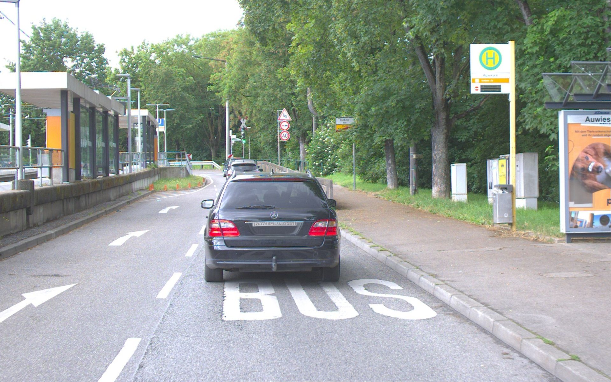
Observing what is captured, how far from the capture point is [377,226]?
24.6m

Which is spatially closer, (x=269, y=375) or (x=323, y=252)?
(x=269, y=375)

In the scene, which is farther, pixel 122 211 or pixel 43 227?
pixel 122 211

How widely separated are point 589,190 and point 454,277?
474 cm

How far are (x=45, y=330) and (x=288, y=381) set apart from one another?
3.34 metres

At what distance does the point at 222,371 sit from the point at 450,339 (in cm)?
256

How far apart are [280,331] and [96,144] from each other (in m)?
23.8

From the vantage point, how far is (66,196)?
25822 millimetres

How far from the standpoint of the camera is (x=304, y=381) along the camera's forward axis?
26.4 ft

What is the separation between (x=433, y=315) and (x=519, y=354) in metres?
2.53

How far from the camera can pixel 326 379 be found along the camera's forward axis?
812 centimetres

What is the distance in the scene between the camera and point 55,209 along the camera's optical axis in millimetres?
24879

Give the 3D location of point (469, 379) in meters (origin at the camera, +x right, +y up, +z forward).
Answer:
(1.24, -1.43, 8.15)

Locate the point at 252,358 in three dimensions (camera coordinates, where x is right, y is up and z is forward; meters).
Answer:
(-0.42, -1.39, 8.93)

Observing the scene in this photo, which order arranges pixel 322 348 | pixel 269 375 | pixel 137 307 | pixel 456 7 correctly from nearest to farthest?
1. pixel 269 375
2. pixel 322 348
3. pixel 137 307
4. pixel 456 7

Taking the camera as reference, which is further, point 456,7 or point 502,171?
point 502,171

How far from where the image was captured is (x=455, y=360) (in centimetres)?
905

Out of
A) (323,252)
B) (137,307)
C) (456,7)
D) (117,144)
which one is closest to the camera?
(137,307)

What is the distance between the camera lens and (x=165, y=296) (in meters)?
13.1

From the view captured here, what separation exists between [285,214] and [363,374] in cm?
502

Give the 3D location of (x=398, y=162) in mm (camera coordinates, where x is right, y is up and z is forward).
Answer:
(3658, 956, 41948)

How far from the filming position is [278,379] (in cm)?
798

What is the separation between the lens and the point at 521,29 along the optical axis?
23.8 metres
